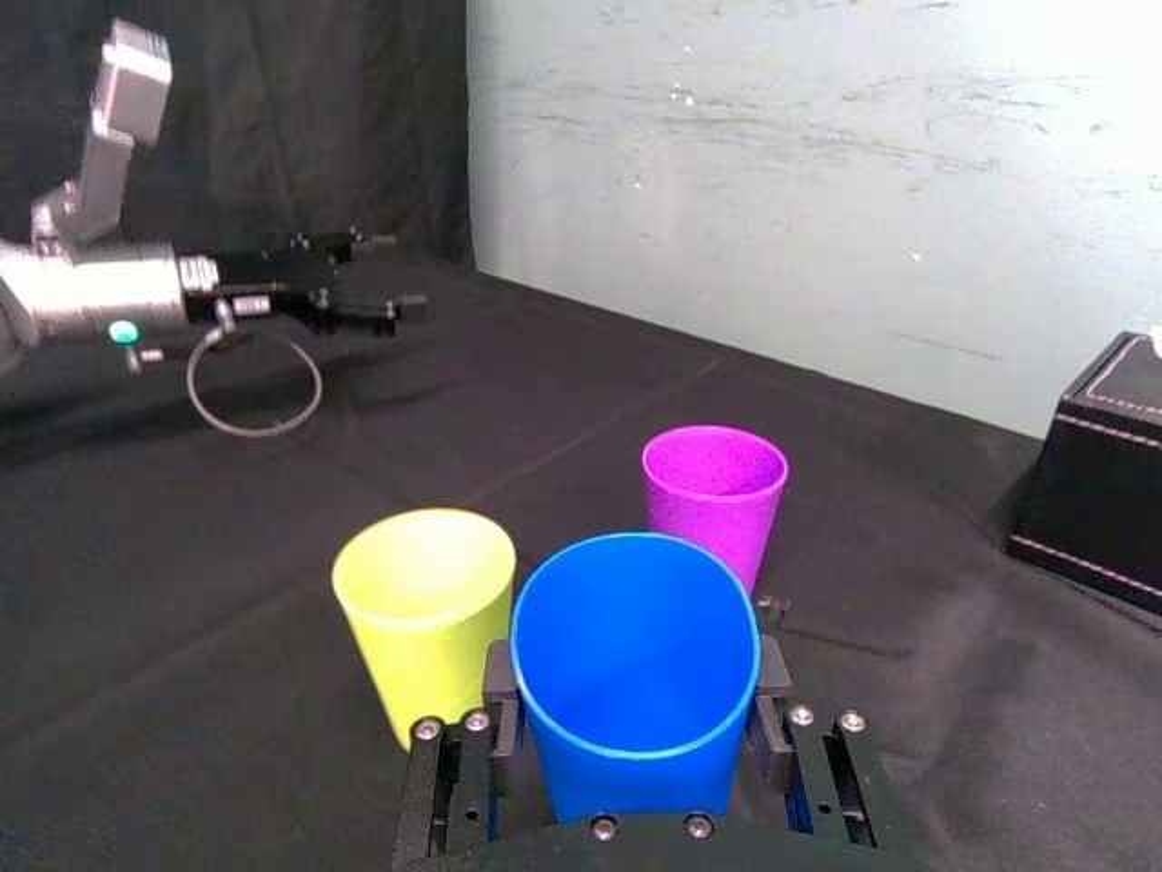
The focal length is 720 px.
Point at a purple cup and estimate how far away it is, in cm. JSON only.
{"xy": [712, 500], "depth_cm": 28.9}
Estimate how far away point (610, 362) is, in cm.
62.6
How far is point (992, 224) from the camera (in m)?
0.703
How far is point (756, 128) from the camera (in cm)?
84.9
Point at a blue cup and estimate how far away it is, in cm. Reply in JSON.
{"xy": [634, 698], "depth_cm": 20.2}
